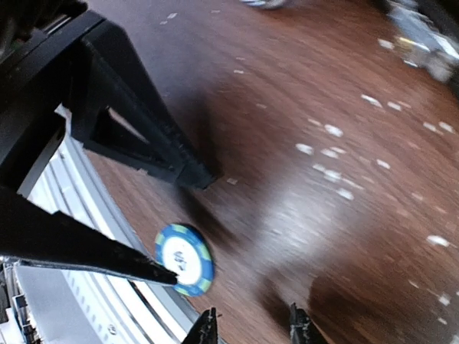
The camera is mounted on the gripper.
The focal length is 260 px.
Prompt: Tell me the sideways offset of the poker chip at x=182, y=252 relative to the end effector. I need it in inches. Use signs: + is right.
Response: -1.4

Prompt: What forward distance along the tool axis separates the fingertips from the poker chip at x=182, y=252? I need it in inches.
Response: 1.6

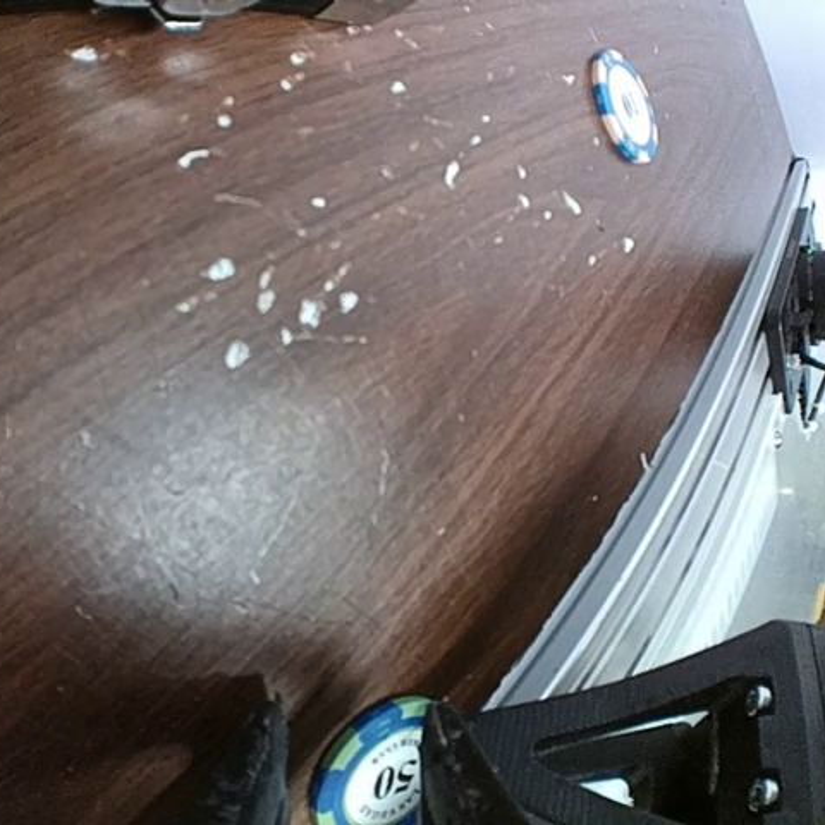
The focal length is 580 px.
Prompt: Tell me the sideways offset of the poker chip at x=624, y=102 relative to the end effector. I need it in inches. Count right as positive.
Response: 3.4

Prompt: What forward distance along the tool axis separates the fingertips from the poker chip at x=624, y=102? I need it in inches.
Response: 4.7

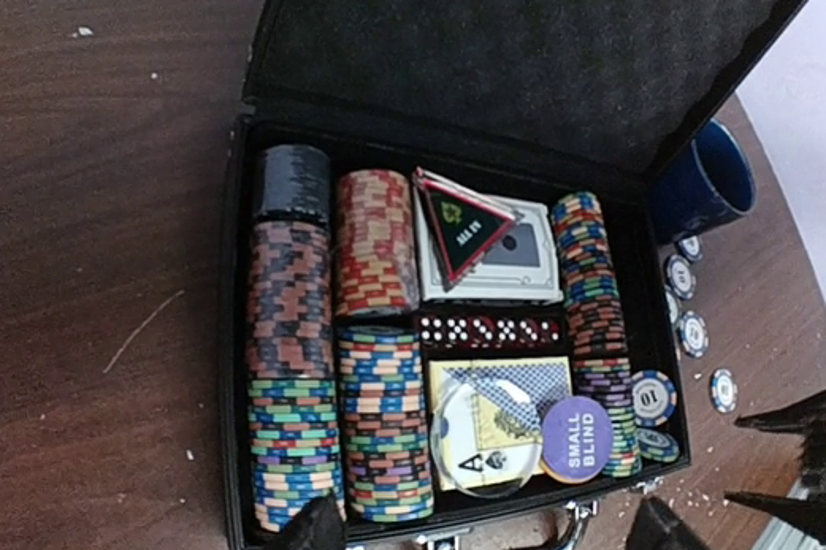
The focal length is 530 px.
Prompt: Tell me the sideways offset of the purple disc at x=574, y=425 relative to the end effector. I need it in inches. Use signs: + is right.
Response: 1.9

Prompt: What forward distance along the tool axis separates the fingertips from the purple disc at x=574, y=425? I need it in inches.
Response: 6.0

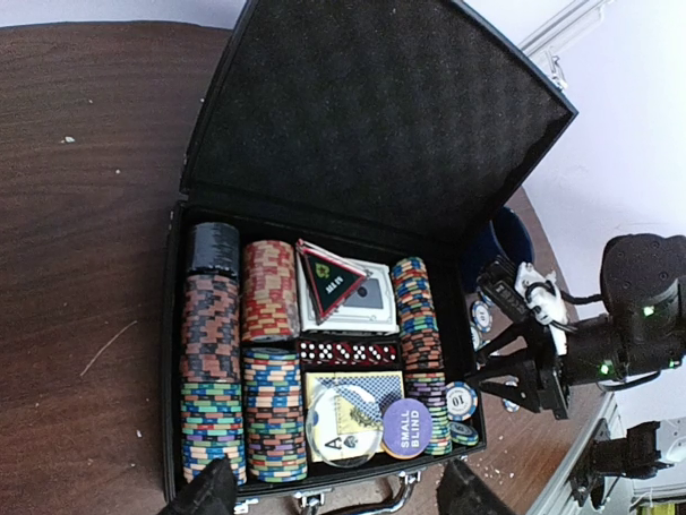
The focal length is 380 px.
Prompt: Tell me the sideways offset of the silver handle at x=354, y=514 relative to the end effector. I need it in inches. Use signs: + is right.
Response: 0.6

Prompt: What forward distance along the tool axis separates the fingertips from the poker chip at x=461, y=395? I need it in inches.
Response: 8.5

